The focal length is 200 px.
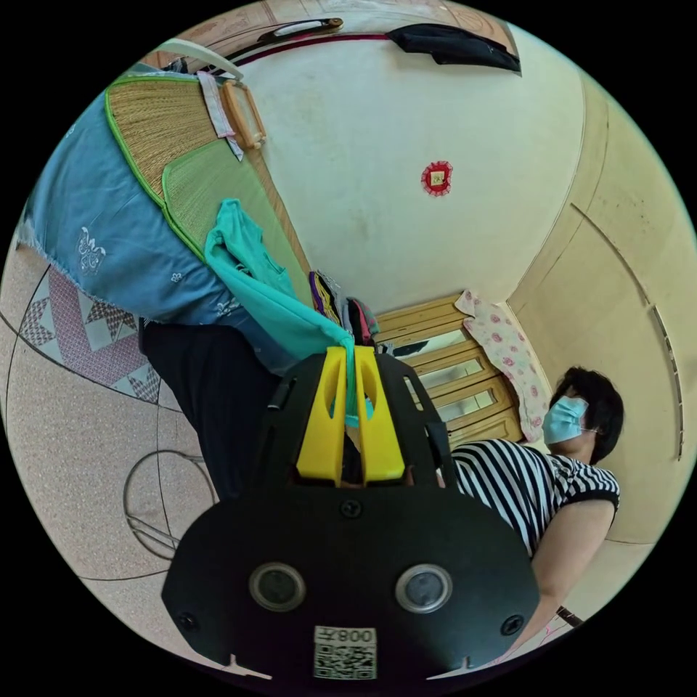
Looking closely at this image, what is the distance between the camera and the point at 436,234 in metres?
2.33

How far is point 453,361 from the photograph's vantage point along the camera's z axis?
3154 mm

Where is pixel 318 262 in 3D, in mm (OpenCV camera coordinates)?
(-416, -1164, 2437)

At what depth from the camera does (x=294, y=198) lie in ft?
5.32

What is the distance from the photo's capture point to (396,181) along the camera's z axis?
162.6 centimetres

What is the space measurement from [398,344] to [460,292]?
1.67m

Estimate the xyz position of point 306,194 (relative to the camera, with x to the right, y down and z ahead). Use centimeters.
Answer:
(-43.5, -156.0, 161.9)

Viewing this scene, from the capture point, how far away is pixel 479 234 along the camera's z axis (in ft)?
7.67

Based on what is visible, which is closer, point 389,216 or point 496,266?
point 389,216

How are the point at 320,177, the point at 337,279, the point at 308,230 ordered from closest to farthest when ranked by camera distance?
the point at 320,177 < the point at 308,230 < the point at 337,279

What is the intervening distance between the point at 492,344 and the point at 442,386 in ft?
3.85

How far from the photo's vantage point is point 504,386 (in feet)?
9.14

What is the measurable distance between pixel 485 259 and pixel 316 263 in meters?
2.78

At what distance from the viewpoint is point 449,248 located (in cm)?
255.3

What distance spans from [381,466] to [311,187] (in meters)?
2.25

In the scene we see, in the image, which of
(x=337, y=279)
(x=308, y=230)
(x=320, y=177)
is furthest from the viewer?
(x=337, y=279)

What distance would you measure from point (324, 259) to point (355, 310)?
0.89 metres

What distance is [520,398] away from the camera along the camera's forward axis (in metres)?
2.42

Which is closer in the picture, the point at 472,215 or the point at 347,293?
the point at 472,215

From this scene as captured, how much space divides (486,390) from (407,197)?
300.3 cm

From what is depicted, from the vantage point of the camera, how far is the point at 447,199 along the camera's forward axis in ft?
6.05

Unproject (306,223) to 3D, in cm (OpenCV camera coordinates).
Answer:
(-48.7, -140.6, 192.2)

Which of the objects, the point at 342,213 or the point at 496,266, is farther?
the point at 496,266
